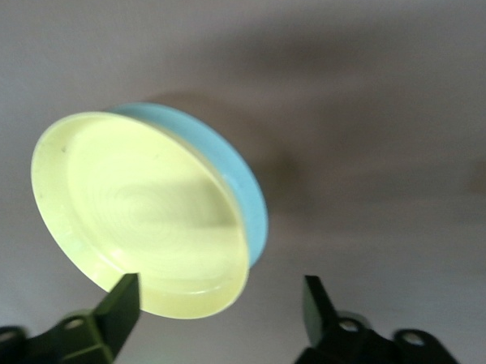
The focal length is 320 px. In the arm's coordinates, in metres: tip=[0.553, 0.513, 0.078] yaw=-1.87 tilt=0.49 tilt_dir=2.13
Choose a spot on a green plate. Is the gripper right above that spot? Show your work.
Green plate: pixel (239, 173)
Spot straight below the gripper: (258, 215)
Offset right in the picture ≈ -0.013 m
Offset up in the picture ≈ 0.033 m
Picture right, in the arm's axes = (cos(yaw), sin(yaw)) = (cos(-1.87), sin(-1.87)) = (-0.295, -0.956)
Picture up, in the arm's axes = (-sin(yaw), cos(yaw)) = (0.956, -0.295)
Move = offset right × picture right + offset up × picture up = -0.013 × (-0.295, -0.956) + 0.033 × (0.956, -0.295) = (0.035, 0.003) m
Goal = tip + move = (0.553, 0.513) + (0.035, 0.003) = (0.588, 0.516) m
Length of the move = √(0.035² + 0.003²) = 0.035 m
Lined up (within 0.02 m)? 0.035 ≥ 0.02, so no
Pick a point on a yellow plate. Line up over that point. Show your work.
Yellow plate: pixel (137, 209)
Spot straight below the gripper: (258, 215)
Offset right in the picture ≈ -0.098 m
Offset up in the picture ≈ -0.011 m
Picture right, in the arm's axes = (cos(yaw), sin(yaw)) = (cos(-1.87), sin(-1.87)) = (-0.295, -0.956)
Picture up, in the arm's axes = (-sin(yaw), cos(yaw)) = (0.956, -0.295)
Move = offset right × picture right + offset up × picture up = -0.098 × (-0.295, -0.956) + (-0.011) × (0.956, -0.295) = (0.018, 0.097) m
Goal = tip + move = (0.553, 0.513) + (0.018, 0.097) = (0.571, 0.610) m
Length of the move = √(0.018² + 0.097²) = 0.099 m
Lined up before moving (within 0.02 m)? 0.099 ≥ 0.02, so no
